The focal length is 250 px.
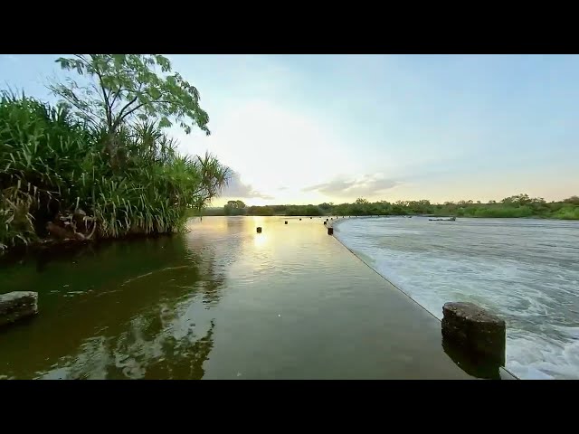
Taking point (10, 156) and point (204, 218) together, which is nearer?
point (10, 156)

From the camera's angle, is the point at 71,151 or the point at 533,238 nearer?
the point at 71,151

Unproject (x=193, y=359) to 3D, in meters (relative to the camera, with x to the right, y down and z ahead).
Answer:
(-0.84, 1.25, 2.22)

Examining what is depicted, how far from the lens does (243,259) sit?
6.99 meters

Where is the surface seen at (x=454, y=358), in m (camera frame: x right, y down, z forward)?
(1.48, 1.27, 2.27)

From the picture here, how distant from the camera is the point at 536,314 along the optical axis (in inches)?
142

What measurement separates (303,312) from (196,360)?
1517 mm

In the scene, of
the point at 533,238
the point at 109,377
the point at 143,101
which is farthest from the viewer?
the point at 533,238

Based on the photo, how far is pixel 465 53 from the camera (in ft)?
6.55

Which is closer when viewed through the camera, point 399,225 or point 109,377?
point 109,377

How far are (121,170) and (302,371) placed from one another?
11594 mm

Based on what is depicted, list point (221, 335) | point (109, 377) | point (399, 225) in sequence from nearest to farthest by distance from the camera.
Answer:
point (109, 377), point (221, 335), point (399, 225)

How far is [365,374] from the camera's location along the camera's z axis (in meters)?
2.01

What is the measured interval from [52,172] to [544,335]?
11.7 metres

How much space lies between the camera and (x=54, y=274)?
4.91 metres

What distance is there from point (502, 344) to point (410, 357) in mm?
825

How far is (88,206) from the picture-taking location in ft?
28.6

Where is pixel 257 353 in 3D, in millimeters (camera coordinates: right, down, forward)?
(-294, 1253, 2320)

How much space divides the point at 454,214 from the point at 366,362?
195ft

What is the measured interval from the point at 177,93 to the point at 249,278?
35.6 feet

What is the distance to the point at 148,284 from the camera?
454cm

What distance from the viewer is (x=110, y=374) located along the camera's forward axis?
1.98 m

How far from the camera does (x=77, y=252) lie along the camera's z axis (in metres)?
7.12
